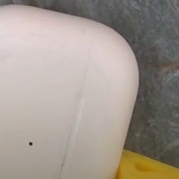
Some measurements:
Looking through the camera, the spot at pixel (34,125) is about 0.075 m away.
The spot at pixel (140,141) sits 0.102 m from the camera.
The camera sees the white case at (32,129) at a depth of 0.075 m.
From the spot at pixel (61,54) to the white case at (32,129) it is 0.018 m.
